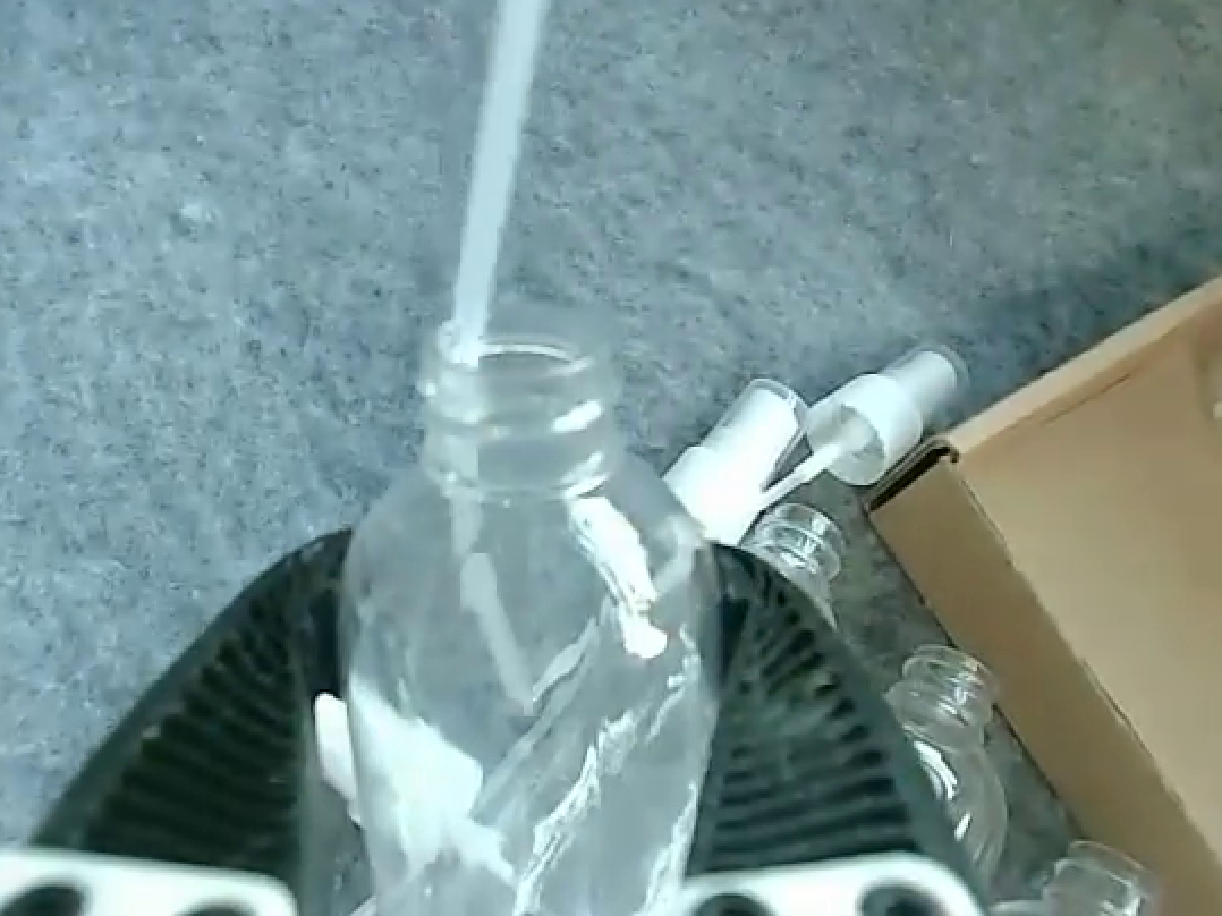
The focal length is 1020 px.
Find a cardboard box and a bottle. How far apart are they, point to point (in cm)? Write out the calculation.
Cardboard box: pixel (1073, 531), depth ≈ 25.5 cm
Bottle: pixel (529, 645), depth ≈ 10.7 cm
Offset in the image plane ≈ 13.1 cm
Depth offset = 25.5 − 10.7 = 14.8 cm
Total distance = √(offset in the image plane² + depth offset²) = √(13.1² + 14.8²) = 19.8 cm
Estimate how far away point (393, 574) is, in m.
0.11
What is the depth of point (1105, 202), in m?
0.31
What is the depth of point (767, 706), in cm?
9.5
